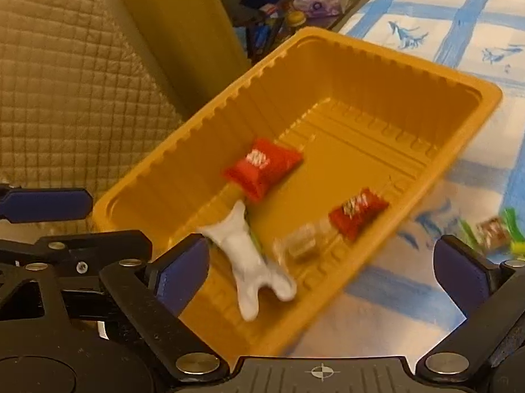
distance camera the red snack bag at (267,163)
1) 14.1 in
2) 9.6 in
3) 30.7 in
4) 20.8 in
1
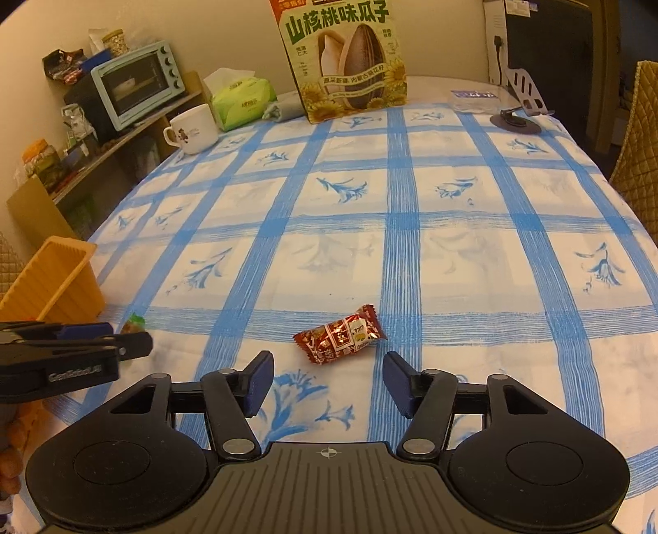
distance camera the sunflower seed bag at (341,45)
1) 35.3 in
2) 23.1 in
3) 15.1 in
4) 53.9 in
3
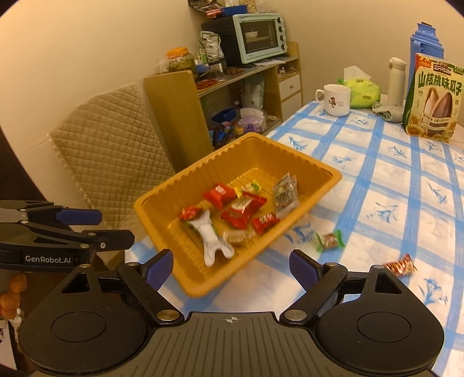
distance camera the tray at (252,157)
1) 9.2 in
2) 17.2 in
2
